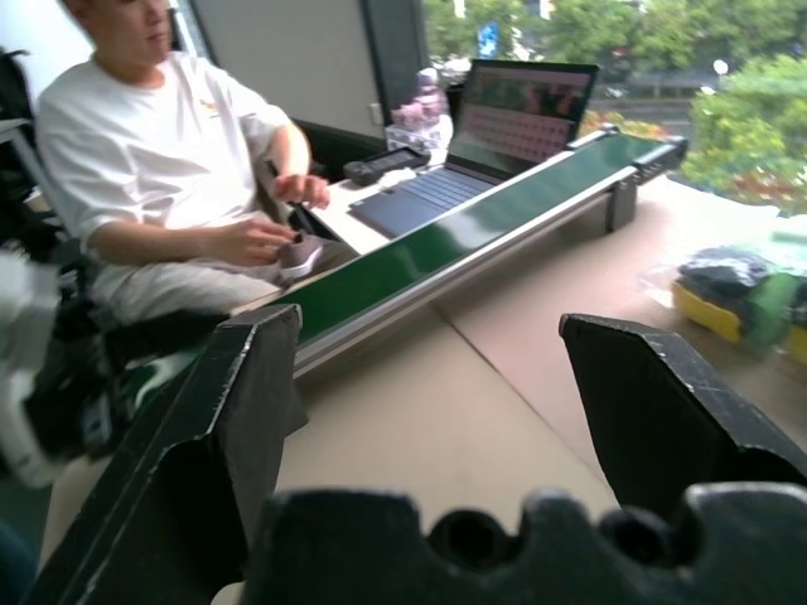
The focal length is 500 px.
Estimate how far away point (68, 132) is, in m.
0.867
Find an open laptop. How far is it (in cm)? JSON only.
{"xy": [506, 126], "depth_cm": 93.9}
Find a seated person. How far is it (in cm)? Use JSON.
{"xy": [163, 177], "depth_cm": 91.5}
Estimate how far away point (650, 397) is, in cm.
7.3
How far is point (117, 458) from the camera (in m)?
0.061
